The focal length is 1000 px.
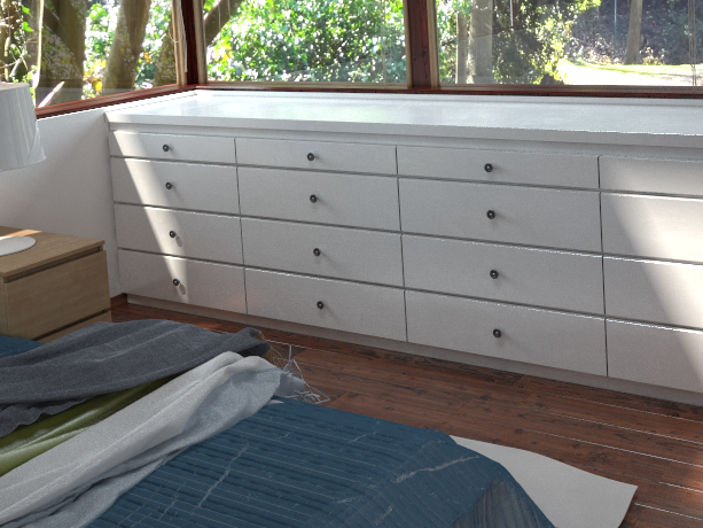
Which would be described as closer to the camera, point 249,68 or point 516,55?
point 516,55

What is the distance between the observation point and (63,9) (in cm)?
440

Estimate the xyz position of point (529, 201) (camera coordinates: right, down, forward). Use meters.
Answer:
(0.60, -0.21, 3.41)

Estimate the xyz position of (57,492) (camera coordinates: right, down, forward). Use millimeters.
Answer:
(-621, 470, 2306)

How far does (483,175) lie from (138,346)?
131cm

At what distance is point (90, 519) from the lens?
230cm

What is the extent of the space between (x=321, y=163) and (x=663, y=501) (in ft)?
5.71

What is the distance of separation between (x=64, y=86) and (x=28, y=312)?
133 cm

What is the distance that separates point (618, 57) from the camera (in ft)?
12.5

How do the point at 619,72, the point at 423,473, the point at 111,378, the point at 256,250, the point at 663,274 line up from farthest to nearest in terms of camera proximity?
the point at 256,250
the point at 619,72
the point at 663,274
the point at 111,378
the point at 423,473

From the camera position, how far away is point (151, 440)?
8.27 feet

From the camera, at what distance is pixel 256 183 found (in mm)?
4090

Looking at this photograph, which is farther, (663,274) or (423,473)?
(663,274)

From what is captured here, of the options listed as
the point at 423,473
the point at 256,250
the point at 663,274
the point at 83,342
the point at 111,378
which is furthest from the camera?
the point at 256,250

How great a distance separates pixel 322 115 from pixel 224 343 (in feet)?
4.41

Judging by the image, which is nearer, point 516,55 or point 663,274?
point 663,274

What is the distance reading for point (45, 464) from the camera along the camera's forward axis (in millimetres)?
2488

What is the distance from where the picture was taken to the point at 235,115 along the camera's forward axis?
413 cm

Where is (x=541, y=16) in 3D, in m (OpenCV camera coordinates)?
(0.77, -0.99, 3.94)

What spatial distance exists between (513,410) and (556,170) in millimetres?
785

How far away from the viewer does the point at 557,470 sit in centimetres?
298

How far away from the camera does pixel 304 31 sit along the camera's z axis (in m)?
4.64

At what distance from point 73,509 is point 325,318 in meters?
1.82
